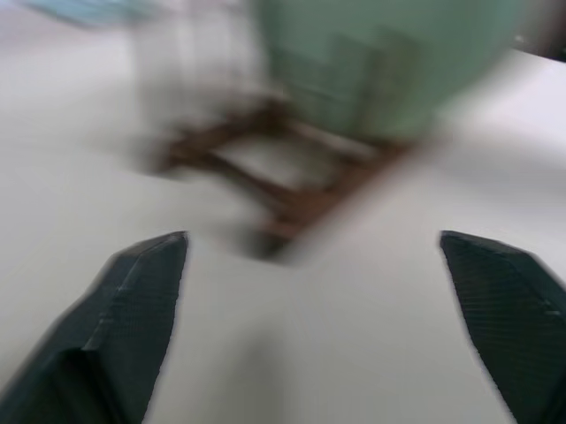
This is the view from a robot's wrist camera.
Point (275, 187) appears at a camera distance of 20.4 cm.
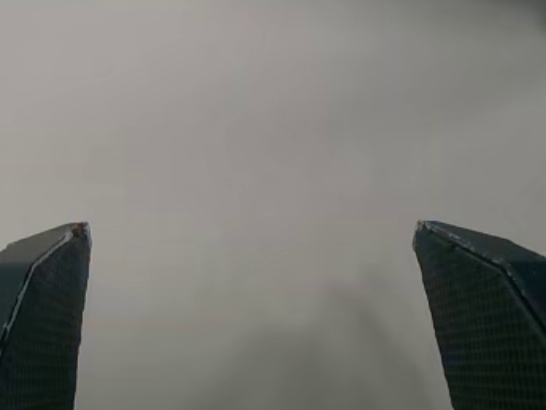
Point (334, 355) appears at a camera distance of 11.7 cm.
